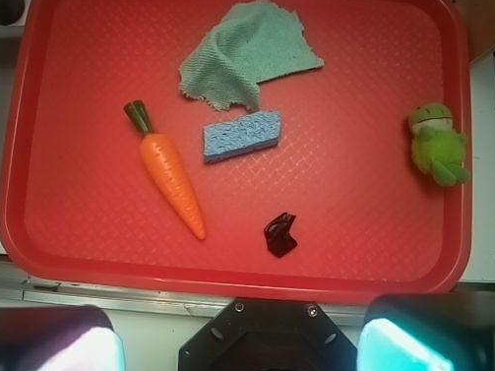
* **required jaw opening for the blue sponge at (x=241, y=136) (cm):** 2.9
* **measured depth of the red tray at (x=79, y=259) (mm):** 282
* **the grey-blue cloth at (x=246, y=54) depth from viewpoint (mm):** 293
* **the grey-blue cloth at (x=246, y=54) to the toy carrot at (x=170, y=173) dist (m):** 0.130
